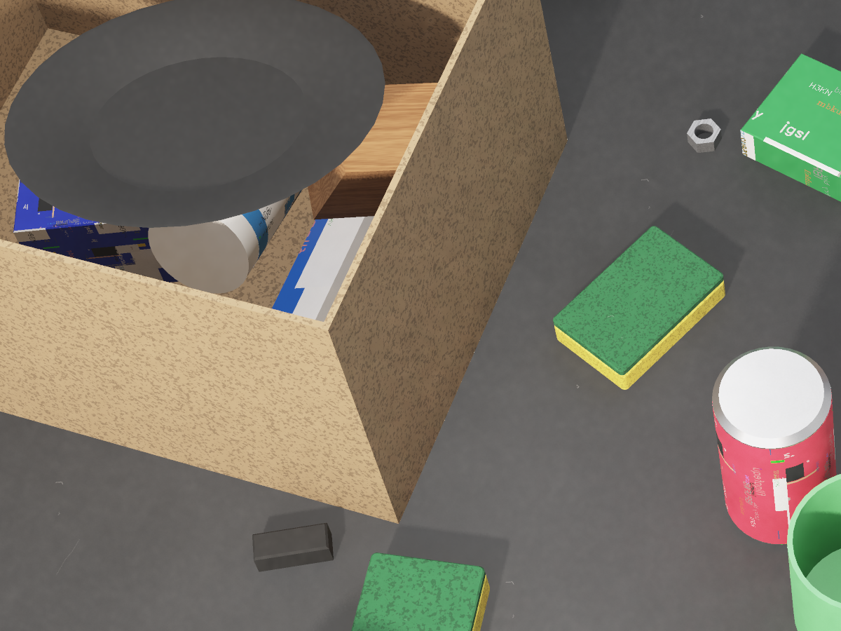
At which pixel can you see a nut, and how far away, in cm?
(704, 128), 163.8 cm

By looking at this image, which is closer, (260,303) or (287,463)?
(287,463)

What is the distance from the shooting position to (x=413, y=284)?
1.45 m

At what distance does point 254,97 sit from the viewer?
4.968ft

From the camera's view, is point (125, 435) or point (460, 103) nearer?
point (460, 103)

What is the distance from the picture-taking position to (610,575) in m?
1.48

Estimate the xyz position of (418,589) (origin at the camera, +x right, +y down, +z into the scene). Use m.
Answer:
(-0.001, 0.161, 1.465)

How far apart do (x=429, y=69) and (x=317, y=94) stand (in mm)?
155

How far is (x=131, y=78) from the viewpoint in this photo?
154.4 centimetres

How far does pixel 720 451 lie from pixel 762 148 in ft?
0.87

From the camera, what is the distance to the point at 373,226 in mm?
1371

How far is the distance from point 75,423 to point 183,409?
114mm

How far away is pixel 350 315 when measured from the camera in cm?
136.4

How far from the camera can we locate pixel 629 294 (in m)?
1.55

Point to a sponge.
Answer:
(639,307)

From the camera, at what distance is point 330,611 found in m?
1.50

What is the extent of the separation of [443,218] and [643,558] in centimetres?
23.4

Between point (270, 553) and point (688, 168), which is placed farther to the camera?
point (688, 168)

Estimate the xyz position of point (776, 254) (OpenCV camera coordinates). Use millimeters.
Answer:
(225, -39, 1581)
